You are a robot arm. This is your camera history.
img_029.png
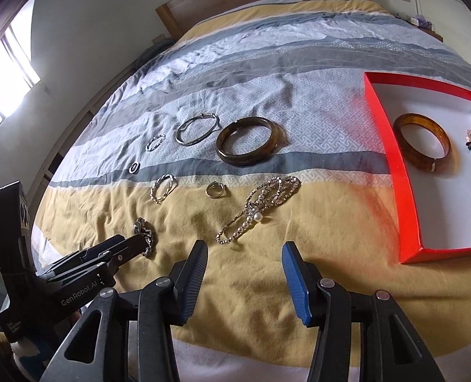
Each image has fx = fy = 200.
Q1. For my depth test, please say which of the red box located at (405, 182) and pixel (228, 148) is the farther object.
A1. Pixel (228, 148)

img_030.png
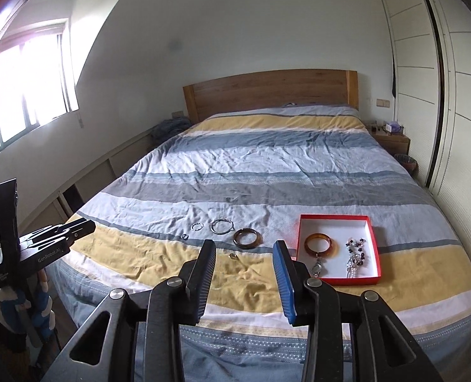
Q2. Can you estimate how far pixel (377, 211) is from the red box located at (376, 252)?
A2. 7.8 inches

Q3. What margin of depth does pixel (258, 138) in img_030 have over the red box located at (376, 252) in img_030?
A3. 37.4 inches

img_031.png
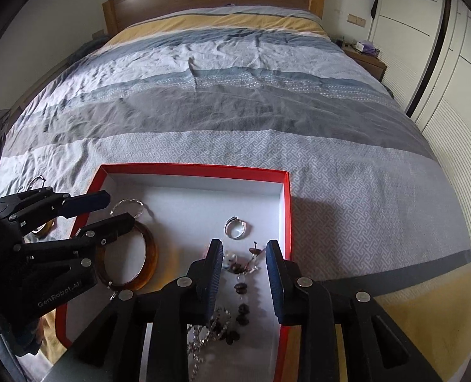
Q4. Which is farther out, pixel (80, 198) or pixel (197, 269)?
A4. Pixel (80, 198)

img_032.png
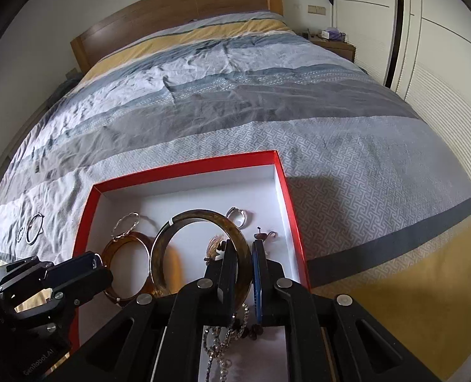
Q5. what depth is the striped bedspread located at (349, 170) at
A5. 7.1 inches

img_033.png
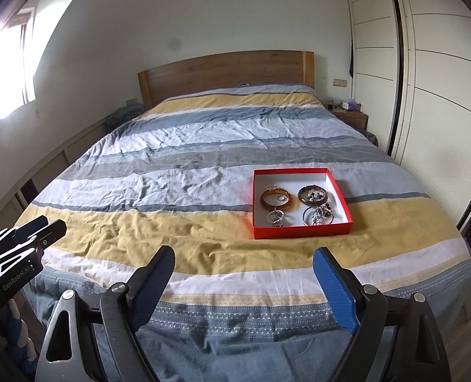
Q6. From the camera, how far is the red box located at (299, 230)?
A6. 13.8 inches

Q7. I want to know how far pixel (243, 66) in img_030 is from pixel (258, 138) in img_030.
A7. 39.9 inches

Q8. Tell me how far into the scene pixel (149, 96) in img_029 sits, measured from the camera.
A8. 20.5 inches

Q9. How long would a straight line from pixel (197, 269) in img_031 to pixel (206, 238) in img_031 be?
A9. 3.4 inches

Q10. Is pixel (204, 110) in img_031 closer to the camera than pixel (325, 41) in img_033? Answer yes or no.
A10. Yes

